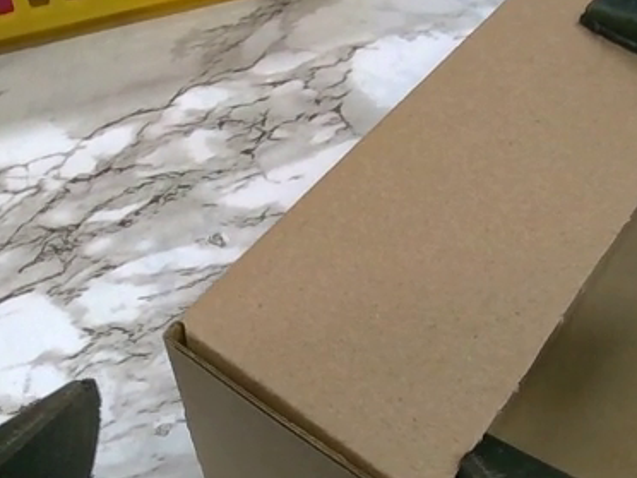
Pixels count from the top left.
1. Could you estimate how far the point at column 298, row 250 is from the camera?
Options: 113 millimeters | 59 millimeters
113 millimeters
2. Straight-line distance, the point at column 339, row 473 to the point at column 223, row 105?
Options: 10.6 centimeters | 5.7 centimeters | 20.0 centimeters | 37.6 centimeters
20.0 centimeters
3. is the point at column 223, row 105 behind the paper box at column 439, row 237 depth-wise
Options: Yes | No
Yes
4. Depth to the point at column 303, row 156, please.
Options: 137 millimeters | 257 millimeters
257 millimeters
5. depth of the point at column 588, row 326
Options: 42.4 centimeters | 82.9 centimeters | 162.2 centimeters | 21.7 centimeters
21.7 centimeters
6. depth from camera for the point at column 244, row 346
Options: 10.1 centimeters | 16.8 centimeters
10.1 centimeters
